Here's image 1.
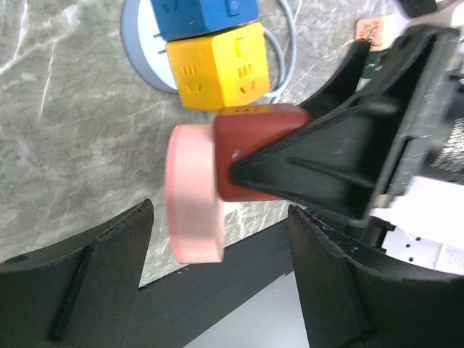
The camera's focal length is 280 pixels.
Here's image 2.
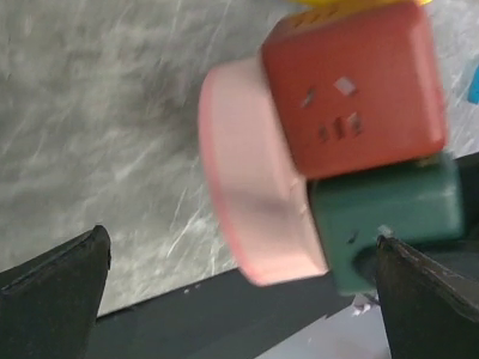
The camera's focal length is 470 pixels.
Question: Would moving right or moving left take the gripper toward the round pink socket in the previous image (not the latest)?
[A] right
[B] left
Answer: [B]

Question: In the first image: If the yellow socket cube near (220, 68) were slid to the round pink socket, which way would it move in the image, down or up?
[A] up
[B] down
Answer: [B]

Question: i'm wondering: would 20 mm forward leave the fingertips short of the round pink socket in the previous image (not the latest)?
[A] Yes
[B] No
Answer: [B]

